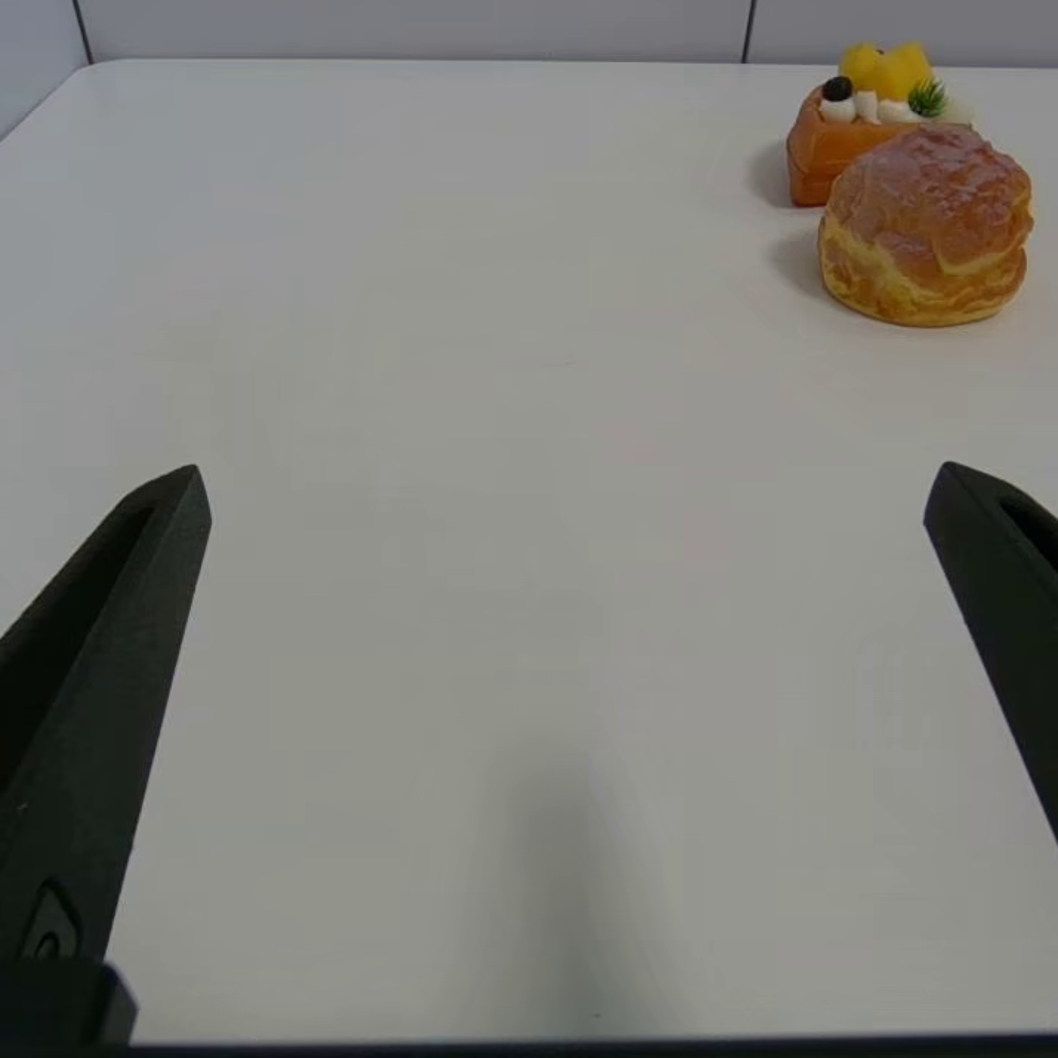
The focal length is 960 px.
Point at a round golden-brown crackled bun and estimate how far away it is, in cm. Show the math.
Pixel: (925, 227)
Opposite edges: (925, 126), (925, 324)
Apparent span = 324 − 126 = 198 px
Actual span ≈ 6.9 cm
Distance from the camera = focal length × actual span / apparent span = 960 × 6.9 / 198 = 33.5 cm
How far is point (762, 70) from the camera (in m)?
0.57
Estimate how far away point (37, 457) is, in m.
0.29
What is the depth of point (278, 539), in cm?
26.5
